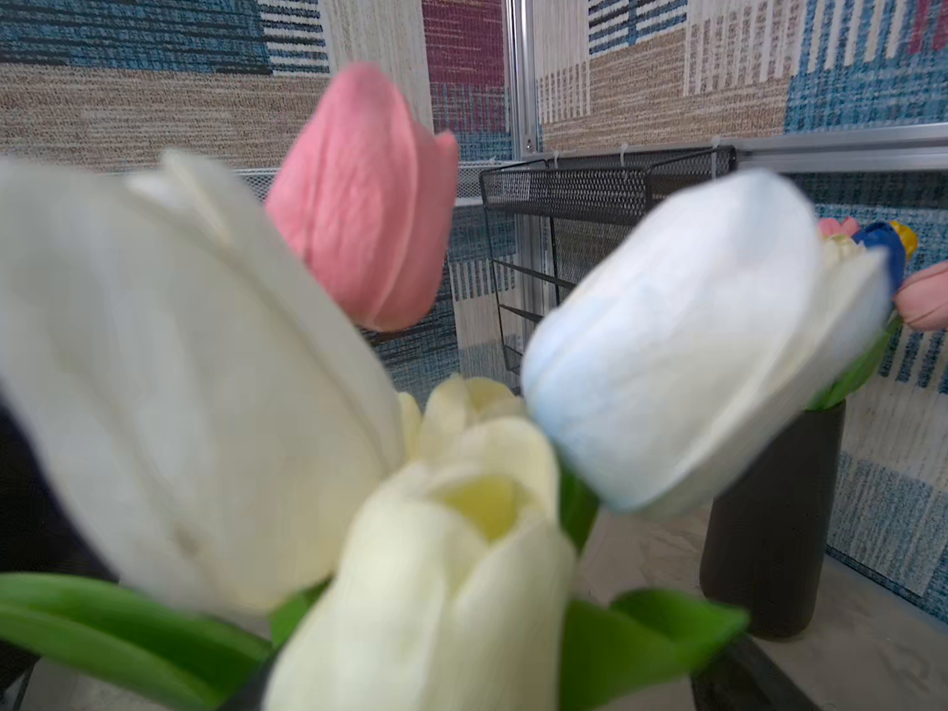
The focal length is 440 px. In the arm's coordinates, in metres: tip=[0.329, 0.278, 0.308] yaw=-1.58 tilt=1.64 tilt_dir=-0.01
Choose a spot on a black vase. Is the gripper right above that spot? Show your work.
Black vase: at (764, 548)
Spot straight below the gripper: below the picture
Offset right in the picture ≈ 0.202 m
Offset up in the picture ≈ 0.221 m
Picture right, in the arm's axes = (cos(yaw), sin(yaw)) = (cos(-1.58), sin(-1.58)) = (-0.009, -1.000)
Picture up, in the arm's axes = (-sin(yaw), cos(yaw)) = (1.000, -0.009)
Move = offset right · picture right + offset up · picture up = 0.202 · (-0.009, -1.000) + 0.221 · (1.000, -0.009) = (0.219, -0.204) m
Target = tip + move = (0.329, 0.278) + (0.219, -0.204) = (0.548, 0.074) m
Length of the move = √(0.219² + (-0.204)²) = 0.299 m
Lined up (within 0.02 m)? 0.299 ≥ 0.02, so no
